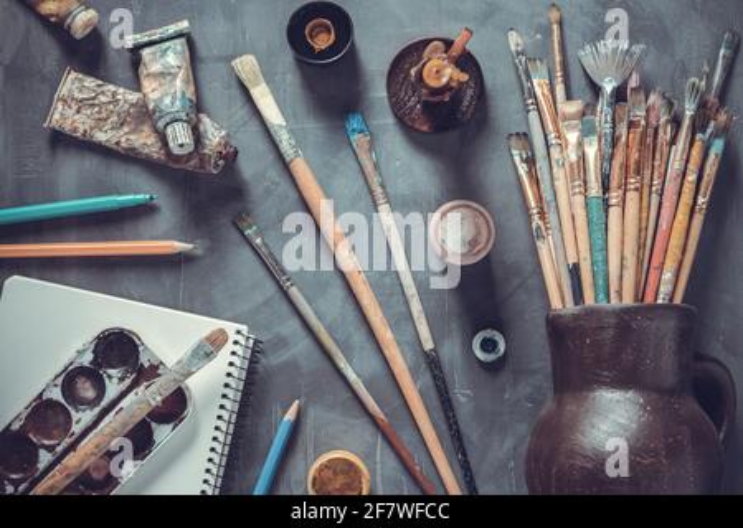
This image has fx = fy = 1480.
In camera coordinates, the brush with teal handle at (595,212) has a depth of 0.701 m.
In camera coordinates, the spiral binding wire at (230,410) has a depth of 0.731 m.
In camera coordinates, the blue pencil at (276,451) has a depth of 0.735 m.
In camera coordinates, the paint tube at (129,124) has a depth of 0.750 m.
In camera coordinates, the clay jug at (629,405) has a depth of 0.669 m.
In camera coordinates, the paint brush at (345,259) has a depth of 0.741 m.
